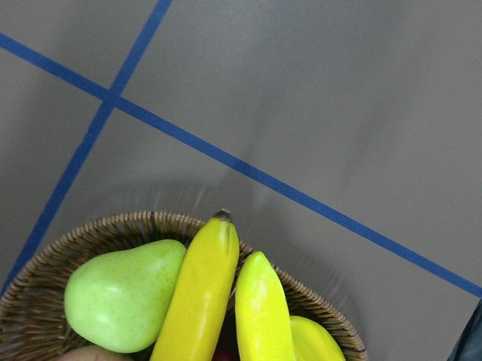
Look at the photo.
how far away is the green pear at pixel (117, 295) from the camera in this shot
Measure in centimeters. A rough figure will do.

Maybe 23 cm.

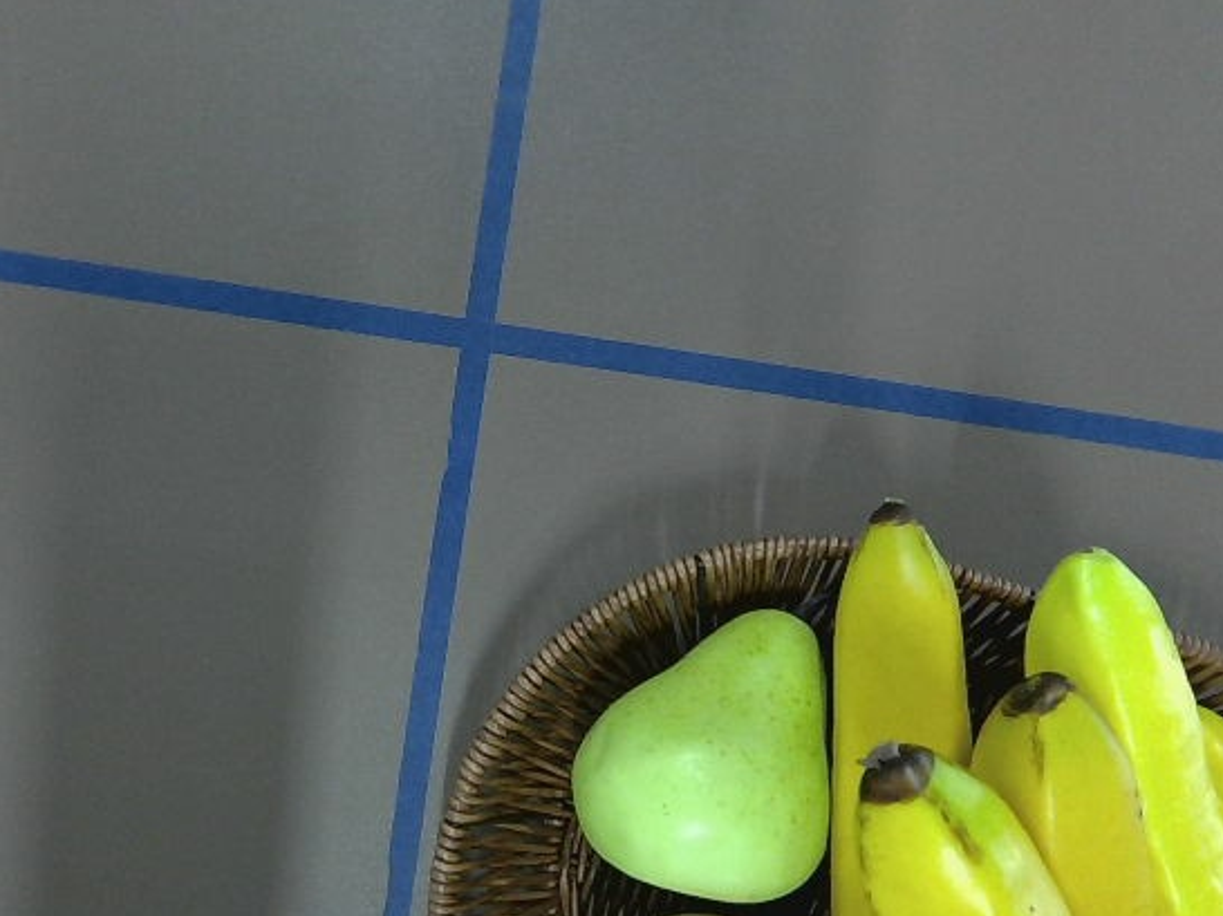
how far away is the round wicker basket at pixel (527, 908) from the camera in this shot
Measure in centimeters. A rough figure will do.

Maybe 34 cm.

